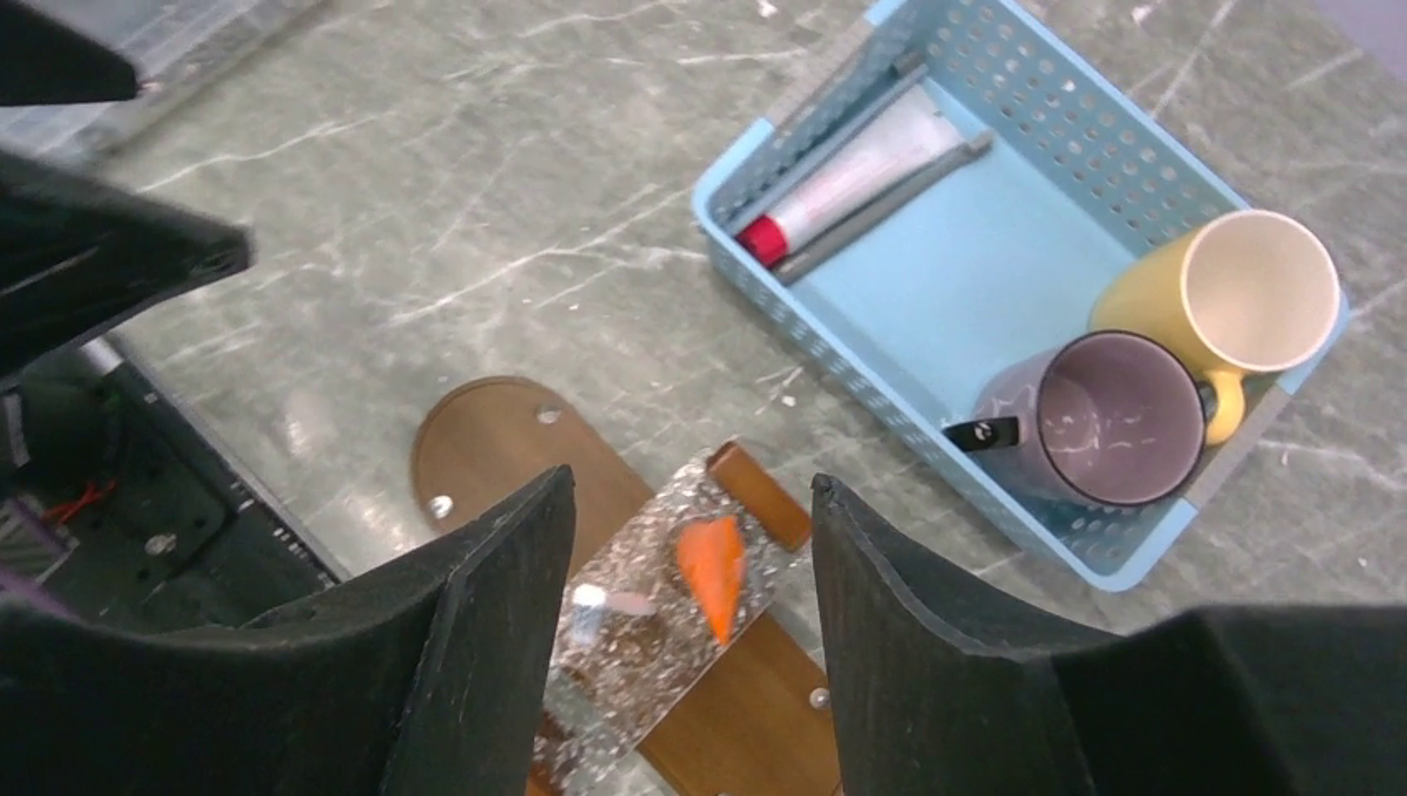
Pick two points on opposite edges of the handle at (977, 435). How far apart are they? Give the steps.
Actual span ≈ 3.5 cm
Endpoints: (949, 440), (1020, 429)
Span in pixels = √((1020 − 949)² + (440 − 429)²) = 72 px
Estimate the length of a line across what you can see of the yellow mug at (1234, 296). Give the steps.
Actual span ≈ 8.7 cm
Endpoints: (1177, 355), (1303, 228)
Span in pixels = √((1303 − 1177)² + (355 − 228)²) = 179 px
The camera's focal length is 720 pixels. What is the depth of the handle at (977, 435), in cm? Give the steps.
Depth = focal length × actual span / span in pixels = 720 × 3.5 / 72 = 35.0 cm
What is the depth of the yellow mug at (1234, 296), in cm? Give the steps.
Depth = focal length × actual span / span in pixels = 720 × 8.7 / 179 = 35.0 cm
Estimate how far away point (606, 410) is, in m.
0.435
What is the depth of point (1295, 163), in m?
0.472
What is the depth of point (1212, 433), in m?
0.358
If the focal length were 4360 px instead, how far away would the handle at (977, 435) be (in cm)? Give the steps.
Depth = focal length × actual span / span in pixels = 4360 × 3.5 / 72 = 211.9 cm
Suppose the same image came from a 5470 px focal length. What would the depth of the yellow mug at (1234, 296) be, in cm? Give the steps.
Depth = focal length × actual span / span in pixels = 5470 × 8.7 / 179 = 265.9 cm
